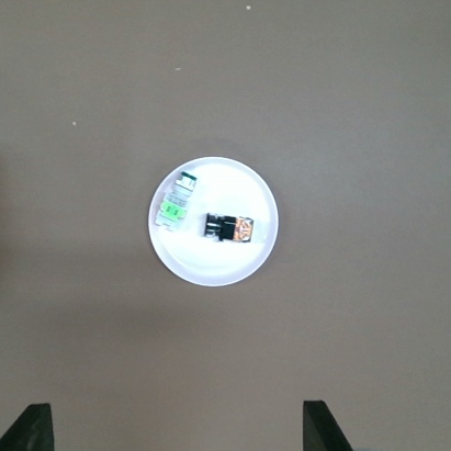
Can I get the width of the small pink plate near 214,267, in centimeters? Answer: around 18.6 centimeters
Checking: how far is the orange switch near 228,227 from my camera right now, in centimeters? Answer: around 61.6 centimeters
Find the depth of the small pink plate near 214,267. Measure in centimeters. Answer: around 63.1 centimeters
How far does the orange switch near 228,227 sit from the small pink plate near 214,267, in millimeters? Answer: around 63 millimeters
